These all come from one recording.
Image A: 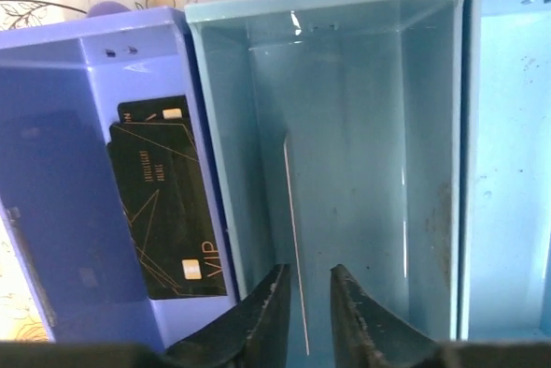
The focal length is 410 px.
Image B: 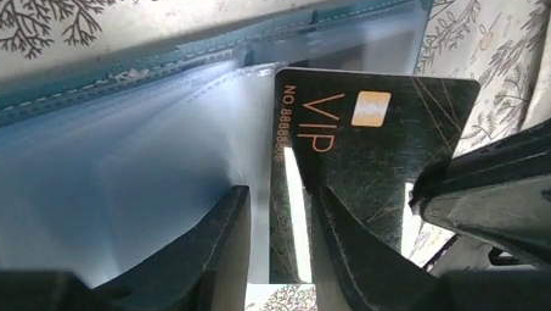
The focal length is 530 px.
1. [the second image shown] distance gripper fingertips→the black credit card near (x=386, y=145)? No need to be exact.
3 centimetres
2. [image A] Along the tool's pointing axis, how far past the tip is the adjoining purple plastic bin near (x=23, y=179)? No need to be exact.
2 centimetres
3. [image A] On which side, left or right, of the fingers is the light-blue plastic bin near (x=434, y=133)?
right
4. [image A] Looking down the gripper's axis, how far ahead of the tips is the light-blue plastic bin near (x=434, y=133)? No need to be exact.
3 centimetres
